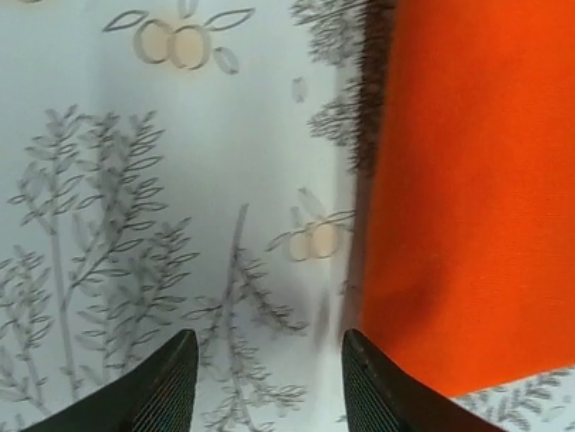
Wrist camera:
What distance is the spot at pixel (423, 139) from the camera at, in inches? Number only.
5.3

distance camera the spot at pixel (547, 365)
Answer in inches. Number only.
6.4

How distant is the spot at pixel (198, 323) from the spot at pixel (547, 365), in inches? Number only.
4.0

